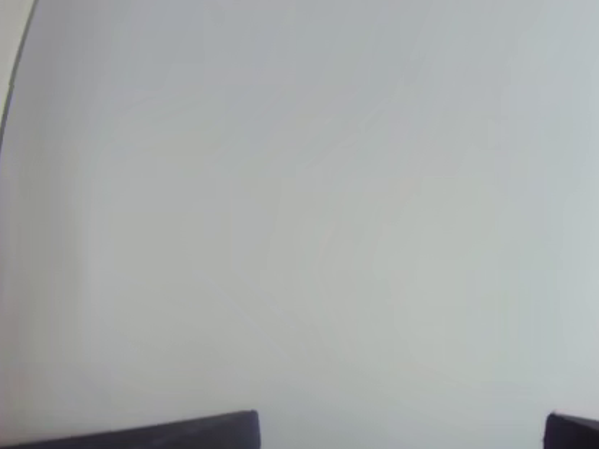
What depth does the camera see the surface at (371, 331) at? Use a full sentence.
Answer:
Looking through the camera, the surface at (371, 331) is about 63.9 centimeters away.
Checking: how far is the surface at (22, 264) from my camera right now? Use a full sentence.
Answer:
In this image, the depth of the surface at (22, 264) is roughly 70.8 centimeters.
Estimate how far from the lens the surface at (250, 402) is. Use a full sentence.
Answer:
Judging by eye, the surface at (250, 402) is 65.1 centimeters from the camera.
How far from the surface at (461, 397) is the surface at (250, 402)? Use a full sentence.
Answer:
The distance of the surface at (250, 402) from the surface at (461, 397) is about 29.1 centimeters.
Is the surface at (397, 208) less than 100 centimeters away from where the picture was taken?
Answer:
yes
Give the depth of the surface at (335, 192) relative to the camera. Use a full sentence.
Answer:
From the viewpoint of this photo, the surface at (335, 192) is 65.4 centimeters away.
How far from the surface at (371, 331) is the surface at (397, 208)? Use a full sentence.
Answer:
A string stretched from the surface at (397, 208) to the surface at (371, 331) would measure 16.5 centimeters.
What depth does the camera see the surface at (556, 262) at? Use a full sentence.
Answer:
The range from the camera to the surface at (556, 262) is 62.1 centimeters.
